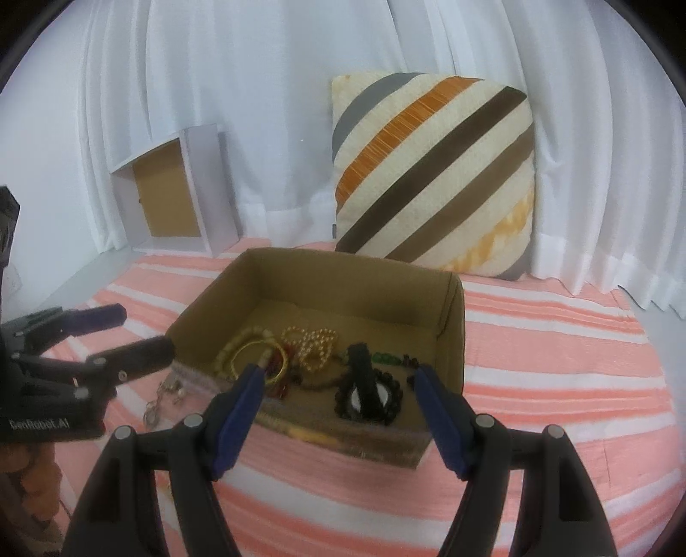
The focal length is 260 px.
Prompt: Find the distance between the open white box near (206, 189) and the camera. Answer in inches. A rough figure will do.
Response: 20

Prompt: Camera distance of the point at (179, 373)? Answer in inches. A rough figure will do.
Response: 9

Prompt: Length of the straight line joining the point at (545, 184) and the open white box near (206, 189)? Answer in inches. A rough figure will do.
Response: 27

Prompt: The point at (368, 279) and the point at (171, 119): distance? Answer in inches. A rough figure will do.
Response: 28

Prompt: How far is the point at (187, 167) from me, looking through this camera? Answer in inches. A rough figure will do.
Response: 17

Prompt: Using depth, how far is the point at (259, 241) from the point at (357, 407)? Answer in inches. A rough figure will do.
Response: 20

